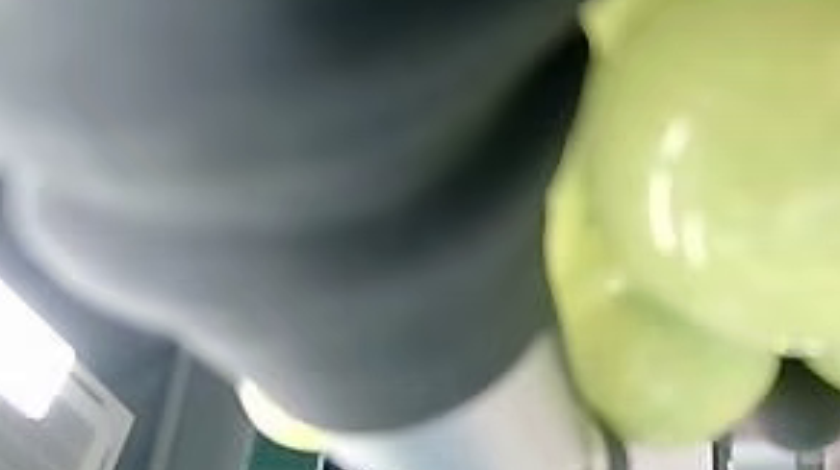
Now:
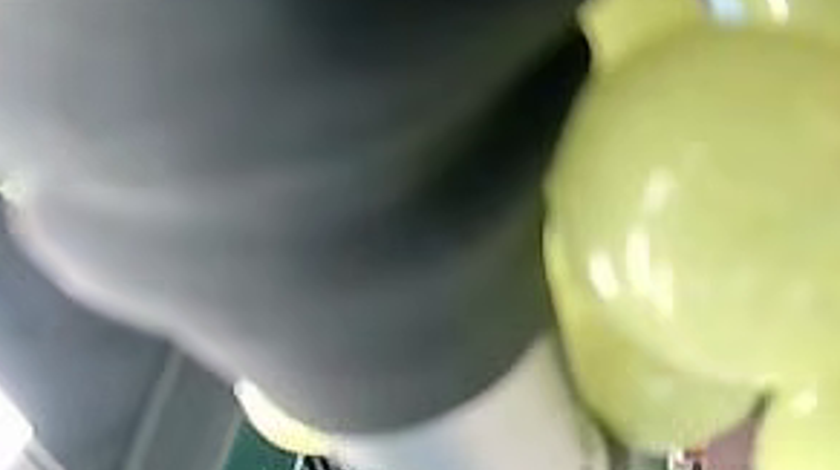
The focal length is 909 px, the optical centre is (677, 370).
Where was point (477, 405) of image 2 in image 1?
on the gripper
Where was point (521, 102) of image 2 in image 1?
on the gripper
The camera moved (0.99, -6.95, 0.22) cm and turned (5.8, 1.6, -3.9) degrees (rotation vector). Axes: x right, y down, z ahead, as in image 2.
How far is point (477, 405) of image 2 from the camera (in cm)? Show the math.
Same point in image 1: it moves with the camera, so can't triangulate
Depth ~ 8.2 cm
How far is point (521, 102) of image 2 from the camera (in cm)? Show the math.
Same point in image 1: it moves with the camera, so can't triangulate
Depth ~ 6.9 cm
